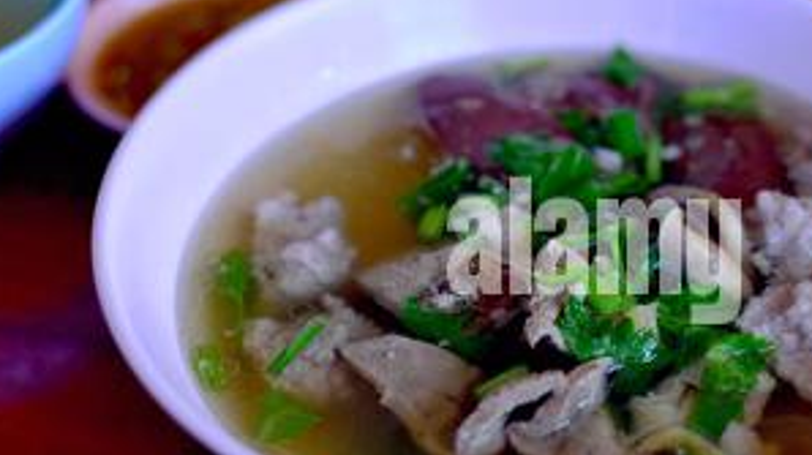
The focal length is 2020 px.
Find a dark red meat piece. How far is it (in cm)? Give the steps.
Location: (478, 115)
Endpoints: (420, 104), (559, 132)
Apparent span = √((559 − 420)² + (132 − 104)²) = 142 px
True span ≈ 2.9 cm
Distance = focal length × true span ÷ apparent span = 2020 × 2.9 ÷ 142 = 41.3 cm
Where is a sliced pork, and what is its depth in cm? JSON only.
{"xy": [418, 388], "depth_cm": 36.0}
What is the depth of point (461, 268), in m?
0.368
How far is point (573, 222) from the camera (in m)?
0.378
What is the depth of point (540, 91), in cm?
42.4
